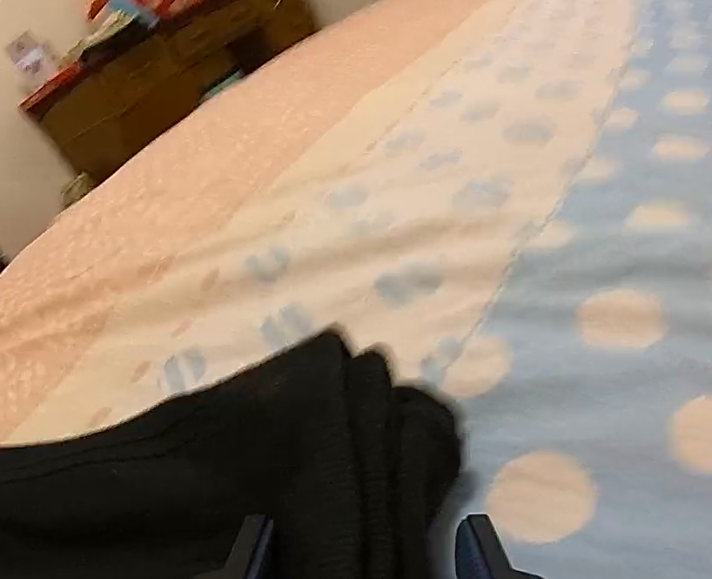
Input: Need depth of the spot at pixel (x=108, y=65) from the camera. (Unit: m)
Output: 1.48 m
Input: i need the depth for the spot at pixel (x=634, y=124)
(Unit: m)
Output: 0.27 m
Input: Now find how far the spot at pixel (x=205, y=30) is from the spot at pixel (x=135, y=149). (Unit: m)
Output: 0.56 m
